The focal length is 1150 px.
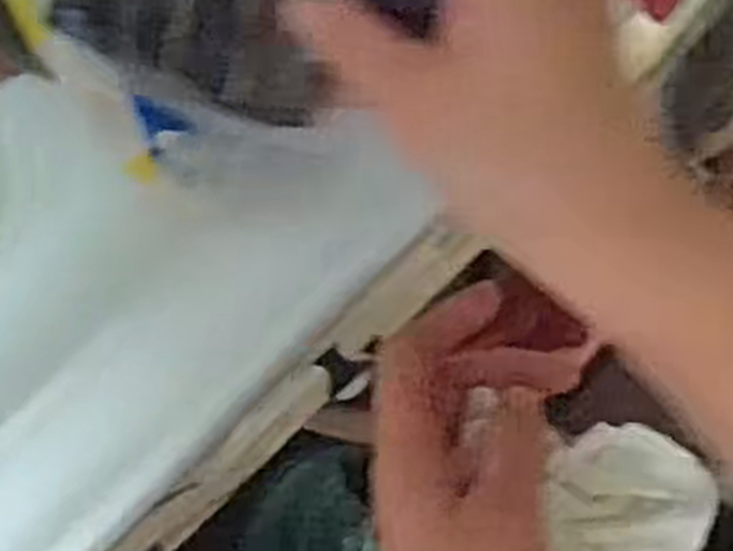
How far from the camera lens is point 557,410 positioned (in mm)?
405

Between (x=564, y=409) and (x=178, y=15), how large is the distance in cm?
19.1

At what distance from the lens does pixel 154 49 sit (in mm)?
393

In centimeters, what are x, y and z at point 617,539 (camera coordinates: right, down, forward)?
(8.7, 9.0, 39.8)

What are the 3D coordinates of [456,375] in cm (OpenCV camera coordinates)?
(3.2, 3.5, 40.7)

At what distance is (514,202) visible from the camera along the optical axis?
291mm

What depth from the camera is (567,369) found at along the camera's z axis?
41.1 centimetres

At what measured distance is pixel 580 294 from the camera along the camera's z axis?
0.937 feet

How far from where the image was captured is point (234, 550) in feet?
3.648

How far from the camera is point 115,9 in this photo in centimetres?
40.2

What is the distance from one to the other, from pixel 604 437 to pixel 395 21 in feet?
0.575

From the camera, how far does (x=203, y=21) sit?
1.257 ft

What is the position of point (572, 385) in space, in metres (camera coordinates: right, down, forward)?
(0.074, 0.039, 0.410)

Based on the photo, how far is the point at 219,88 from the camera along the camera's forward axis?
1.253 ft

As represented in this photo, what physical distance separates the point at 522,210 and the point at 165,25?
163 millimetres
